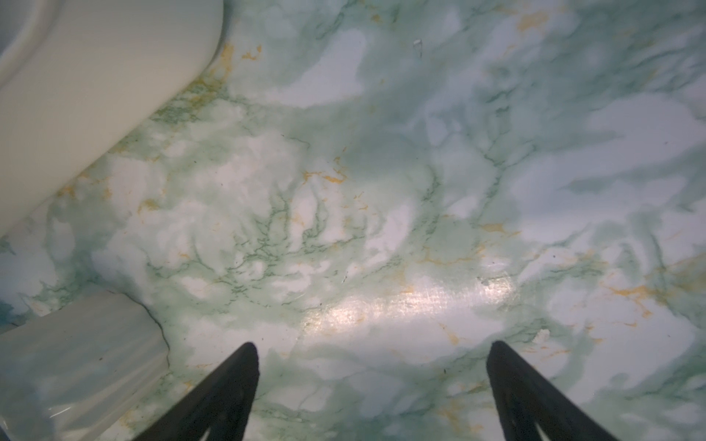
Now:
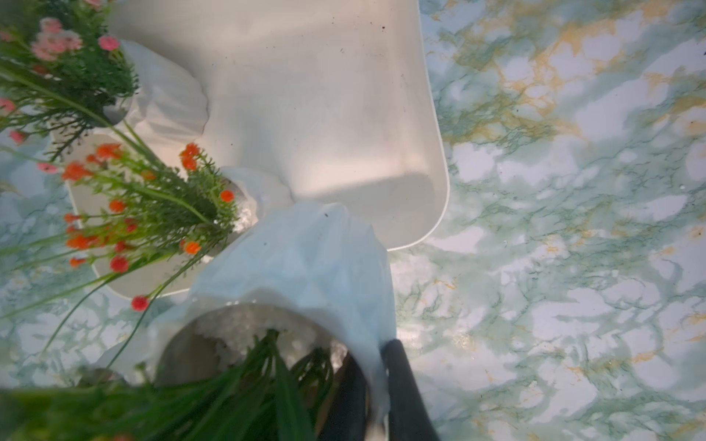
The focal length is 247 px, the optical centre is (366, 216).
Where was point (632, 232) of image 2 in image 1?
out of view
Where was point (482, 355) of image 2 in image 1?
[437, 289]
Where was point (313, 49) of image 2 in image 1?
out of view
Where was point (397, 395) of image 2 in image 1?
on the gripper
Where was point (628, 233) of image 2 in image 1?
out of view
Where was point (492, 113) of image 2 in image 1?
out of view
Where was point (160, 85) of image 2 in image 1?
out of view
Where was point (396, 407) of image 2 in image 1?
on the gripper
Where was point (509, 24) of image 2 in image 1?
out of view
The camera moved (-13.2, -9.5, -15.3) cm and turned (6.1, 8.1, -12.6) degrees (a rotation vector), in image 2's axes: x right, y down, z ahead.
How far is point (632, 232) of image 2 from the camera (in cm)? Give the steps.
Same point in image 1: out of view, so can't triangulate
Depth ≈ 27.8 cm
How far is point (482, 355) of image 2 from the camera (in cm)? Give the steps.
Same point in image 1: (437, 289)
Lens distortion: small, but non-square pixels can throw off triangulation
Depth ≈ 30.4 cm
